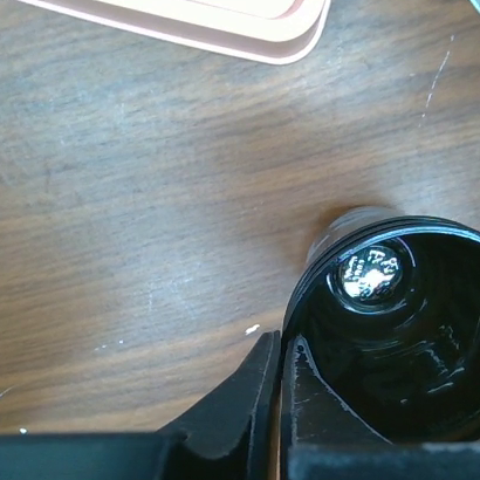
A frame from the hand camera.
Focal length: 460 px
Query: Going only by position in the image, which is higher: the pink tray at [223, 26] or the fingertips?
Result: The pink tray at [223, 26] is higher in the image.
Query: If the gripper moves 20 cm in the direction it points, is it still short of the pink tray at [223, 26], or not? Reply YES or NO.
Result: NO.
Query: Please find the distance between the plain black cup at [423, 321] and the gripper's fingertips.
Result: I'd put it at 0.077 m.
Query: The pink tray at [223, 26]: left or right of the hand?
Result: Left!
